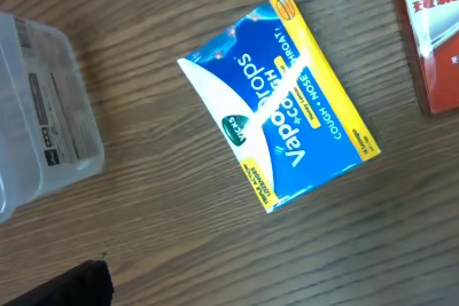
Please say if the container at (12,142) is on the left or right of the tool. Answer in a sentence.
Horizontally, the container at (12,142) is offset from the gripper to the left.
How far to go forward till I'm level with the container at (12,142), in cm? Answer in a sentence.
The along-axis distance from the fingertips to the container at (12,142) works out to 10.2cm.
